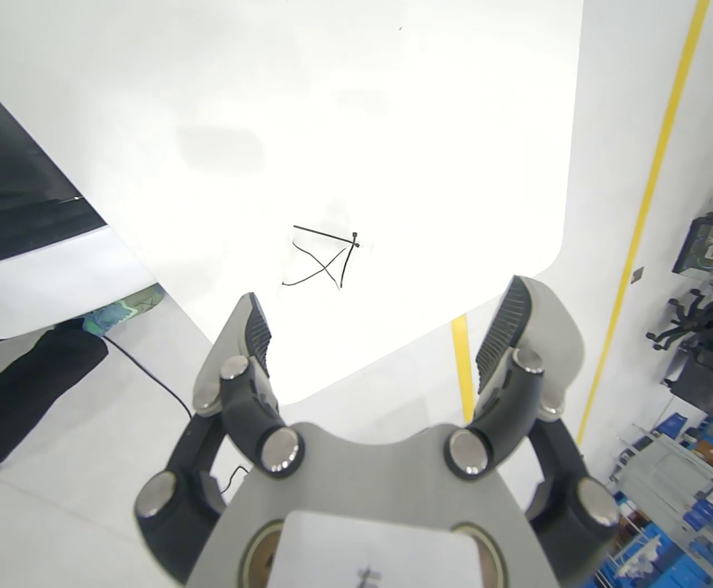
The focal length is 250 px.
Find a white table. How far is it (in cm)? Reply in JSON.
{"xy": [390, 110], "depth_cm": 28.0}
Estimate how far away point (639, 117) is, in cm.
132.2
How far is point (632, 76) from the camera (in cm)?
120.7
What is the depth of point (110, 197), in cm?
22.8
